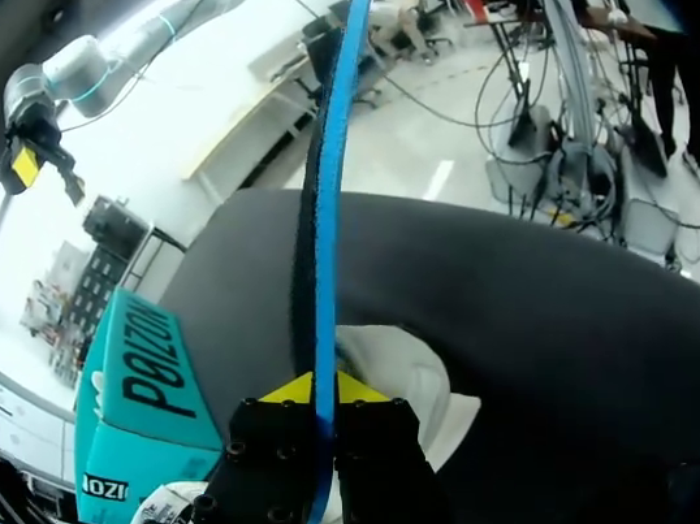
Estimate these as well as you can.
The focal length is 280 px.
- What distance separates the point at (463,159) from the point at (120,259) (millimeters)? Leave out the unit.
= 2803
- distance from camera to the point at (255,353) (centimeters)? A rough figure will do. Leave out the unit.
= 32
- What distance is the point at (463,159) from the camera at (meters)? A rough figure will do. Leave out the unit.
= 1.40
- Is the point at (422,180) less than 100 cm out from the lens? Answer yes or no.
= No.
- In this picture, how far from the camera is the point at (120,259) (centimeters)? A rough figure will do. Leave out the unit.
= 184
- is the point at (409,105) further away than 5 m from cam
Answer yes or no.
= No.
